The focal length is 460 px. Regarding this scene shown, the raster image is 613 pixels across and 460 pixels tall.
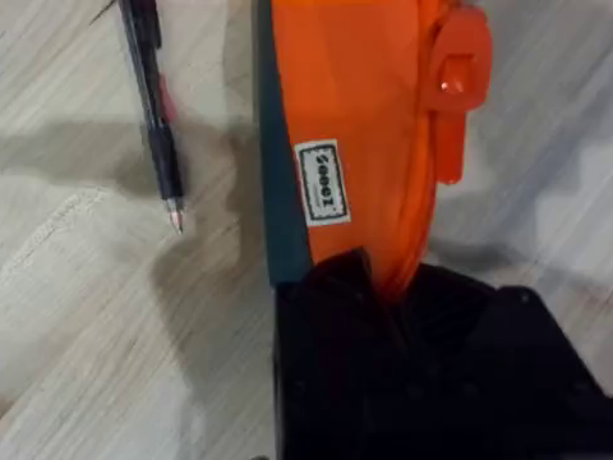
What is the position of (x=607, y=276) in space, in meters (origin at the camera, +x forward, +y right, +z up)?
(0.323, 0.196, -0.031)

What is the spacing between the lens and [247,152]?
0.239 metres

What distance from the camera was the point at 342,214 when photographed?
0.187m

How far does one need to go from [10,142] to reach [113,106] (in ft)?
0.160

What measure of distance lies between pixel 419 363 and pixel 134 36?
187 mm

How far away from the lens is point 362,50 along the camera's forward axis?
6.97 inches

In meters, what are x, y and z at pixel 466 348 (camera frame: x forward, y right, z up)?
(0.141, 0.047, -0.035)

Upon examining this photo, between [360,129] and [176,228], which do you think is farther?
[176,228]

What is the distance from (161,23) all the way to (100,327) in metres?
0.151

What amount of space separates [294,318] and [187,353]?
10.9cm

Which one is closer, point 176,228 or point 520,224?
point 176,228

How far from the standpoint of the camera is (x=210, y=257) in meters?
0.235

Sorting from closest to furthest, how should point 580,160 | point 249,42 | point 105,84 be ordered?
point 105,84
point 249,42
point 580,160

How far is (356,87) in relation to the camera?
0.591 ft

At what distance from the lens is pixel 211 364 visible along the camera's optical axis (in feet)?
0.777

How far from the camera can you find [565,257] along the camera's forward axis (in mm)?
311

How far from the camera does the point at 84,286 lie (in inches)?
8.47

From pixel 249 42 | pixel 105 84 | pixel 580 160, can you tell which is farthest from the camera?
pixel 580 160

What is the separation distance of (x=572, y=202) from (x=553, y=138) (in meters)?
0.043

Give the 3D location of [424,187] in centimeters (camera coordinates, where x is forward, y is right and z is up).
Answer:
(16.9, 4.1, 1.5)

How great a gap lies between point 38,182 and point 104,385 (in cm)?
10.2

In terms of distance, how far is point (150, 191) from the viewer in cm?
22.4

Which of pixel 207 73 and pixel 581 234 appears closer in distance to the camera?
pixel 207 73
